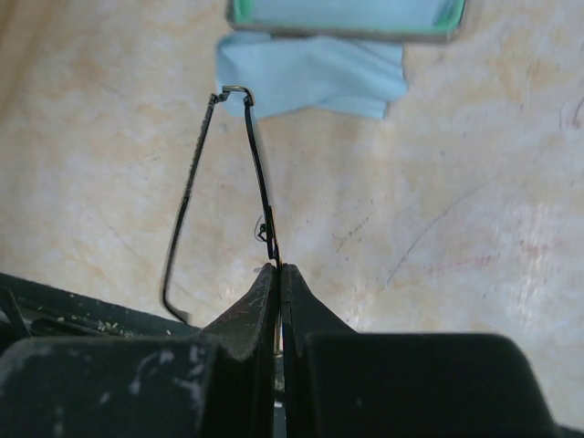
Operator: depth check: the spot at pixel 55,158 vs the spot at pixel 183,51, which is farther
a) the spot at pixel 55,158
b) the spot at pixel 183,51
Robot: a
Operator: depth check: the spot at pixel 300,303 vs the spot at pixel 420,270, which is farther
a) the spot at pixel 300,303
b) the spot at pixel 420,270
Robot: b
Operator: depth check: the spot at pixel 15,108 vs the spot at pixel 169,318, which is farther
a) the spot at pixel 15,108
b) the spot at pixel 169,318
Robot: a
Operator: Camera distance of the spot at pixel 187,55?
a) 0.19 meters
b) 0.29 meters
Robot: b
